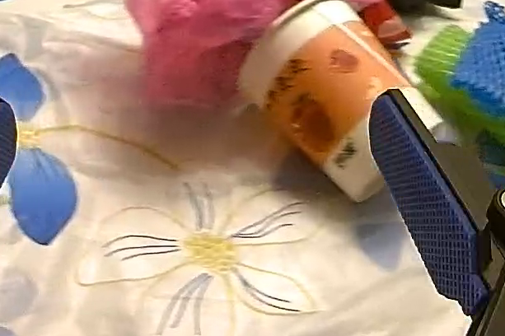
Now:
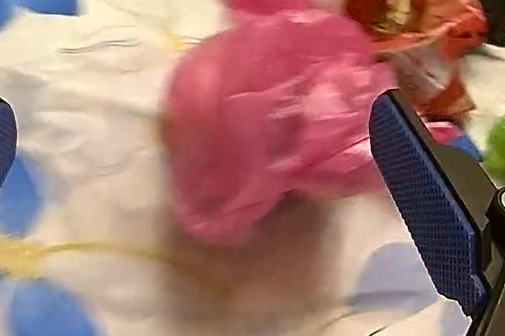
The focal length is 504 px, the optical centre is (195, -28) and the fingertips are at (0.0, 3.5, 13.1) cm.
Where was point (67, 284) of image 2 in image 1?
[53, 153]
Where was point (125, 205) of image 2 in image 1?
[102, 104]
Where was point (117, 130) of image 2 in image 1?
[101, 56]
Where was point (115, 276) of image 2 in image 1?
[89, 149]
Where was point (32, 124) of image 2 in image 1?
[38, 51]
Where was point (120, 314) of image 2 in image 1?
[90, 175]
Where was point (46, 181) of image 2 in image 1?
[44, 85]
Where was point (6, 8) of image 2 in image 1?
out of view
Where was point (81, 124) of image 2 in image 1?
[74, 51]
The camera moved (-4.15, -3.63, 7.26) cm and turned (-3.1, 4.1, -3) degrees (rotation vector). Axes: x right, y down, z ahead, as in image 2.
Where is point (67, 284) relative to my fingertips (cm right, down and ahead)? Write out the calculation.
In image 1: (53, 153)
Lens distortion: too large to triangulate
Depth by eye ≈ 13.9 cm
Right of the camera ≈ -4.2 cm
Down from the camera ≈ 10.3 cm
Offset = (right, down, depth) - fingertips = (-4.2, 10.3, 13.9) - (0.0, 3.5, 13.1) = (-4.2, 6.8, 0.8) cm
Between the fingers? no
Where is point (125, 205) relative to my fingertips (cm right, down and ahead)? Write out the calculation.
In image 1: (102, 104)
Lens distortion: too large to triangulate
Depth by eye ≈ 17.1 cm
Right of the camera ≈ -2.6 cm
Down from the camera ≈ 8.6 cm
Offset = (right, down, depth) - fingertips = (-2.6, 8.6, 17.1) - (0.0, 3.5, 13.1) = (-2.6, 5.1, 4.0) cm
Between the fingers? no
